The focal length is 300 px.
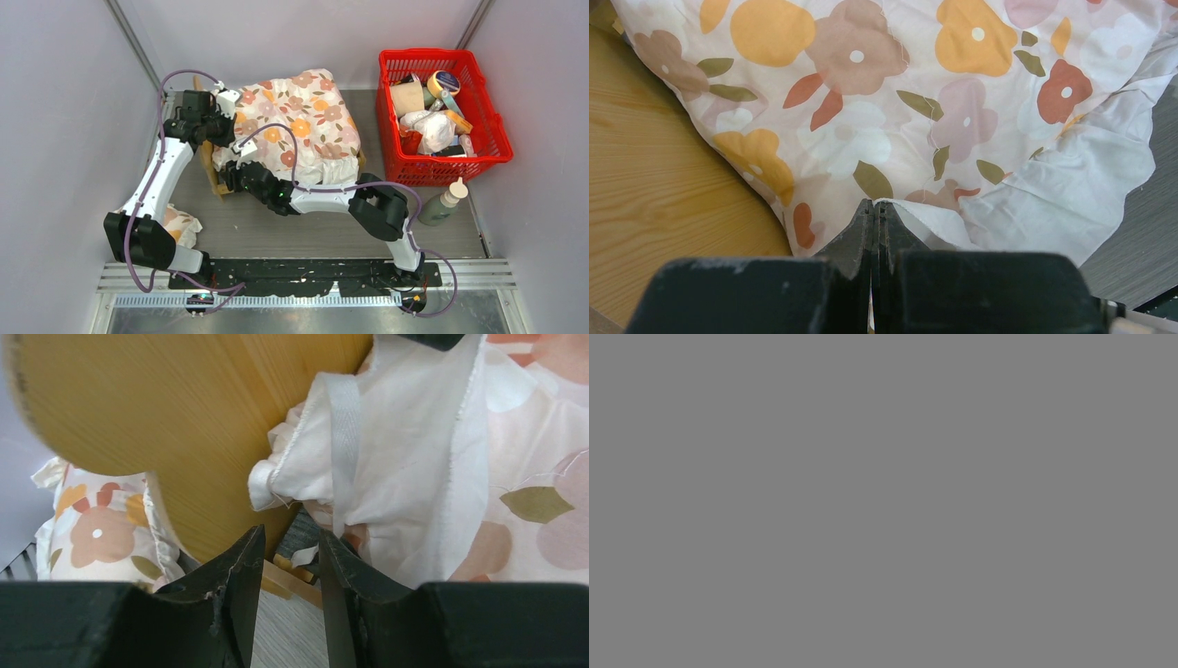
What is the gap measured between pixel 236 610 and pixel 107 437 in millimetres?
72

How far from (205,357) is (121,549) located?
0.232 metres

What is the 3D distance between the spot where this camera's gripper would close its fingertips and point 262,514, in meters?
0.046

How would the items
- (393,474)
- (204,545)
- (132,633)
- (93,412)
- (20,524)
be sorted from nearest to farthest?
(132,633)
(93,412)
(393,474)
(204,545)
(20,524)

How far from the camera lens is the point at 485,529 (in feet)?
0.421

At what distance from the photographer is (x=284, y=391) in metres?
0.170

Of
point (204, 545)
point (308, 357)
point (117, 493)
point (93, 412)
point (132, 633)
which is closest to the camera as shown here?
point (132, 633)

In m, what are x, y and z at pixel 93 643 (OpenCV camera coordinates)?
(-0.021, 0.014, 0.030)

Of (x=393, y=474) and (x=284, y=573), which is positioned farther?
(x=284, y=573)

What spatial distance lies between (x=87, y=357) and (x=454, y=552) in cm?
13.6

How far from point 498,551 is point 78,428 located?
0.167 meters

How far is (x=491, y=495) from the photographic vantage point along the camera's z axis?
0.408 feet

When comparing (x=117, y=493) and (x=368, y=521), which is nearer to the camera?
(x=368, y=521)

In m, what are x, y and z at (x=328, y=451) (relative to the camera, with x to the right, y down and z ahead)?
(0.013, -0.020, 0.117)

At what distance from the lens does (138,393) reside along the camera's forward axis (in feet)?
0.339

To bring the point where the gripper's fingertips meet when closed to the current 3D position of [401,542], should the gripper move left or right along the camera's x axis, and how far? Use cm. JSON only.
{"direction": "right", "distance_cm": 4.8}

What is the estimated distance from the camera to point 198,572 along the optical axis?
9.0cm

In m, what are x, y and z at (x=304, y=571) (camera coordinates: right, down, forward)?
(0.005, 0.045, 0.197)

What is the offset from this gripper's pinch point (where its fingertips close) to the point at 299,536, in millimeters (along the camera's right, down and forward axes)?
(5, 8, 66)

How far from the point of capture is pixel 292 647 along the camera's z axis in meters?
0.261

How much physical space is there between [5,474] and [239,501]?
38.6 cm

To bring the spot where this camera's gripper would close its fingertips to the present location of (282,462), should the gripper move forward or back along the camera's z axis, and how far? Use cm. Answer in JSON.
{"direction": "back", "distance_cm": 2.9}

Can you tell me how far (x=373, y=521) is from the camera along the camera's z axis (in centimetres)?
12.8

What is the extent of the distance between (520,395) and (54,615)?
0.165 meters

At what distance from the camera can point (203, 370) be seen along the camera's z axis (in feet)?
0.400

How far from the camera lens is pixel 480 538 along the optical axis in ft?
0.427

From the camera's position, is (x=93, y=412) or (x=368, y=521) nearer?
(x=93, y=412)
